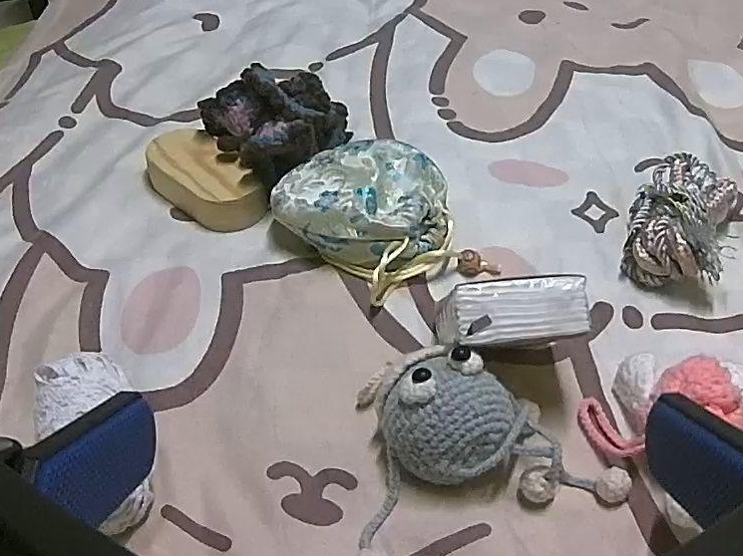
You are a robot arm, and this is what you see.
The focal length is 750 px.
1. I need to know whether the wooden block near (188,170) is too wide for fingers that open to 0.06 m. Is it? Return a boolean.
false
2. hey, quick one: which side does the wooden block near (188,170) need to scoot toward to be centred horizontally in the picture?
right
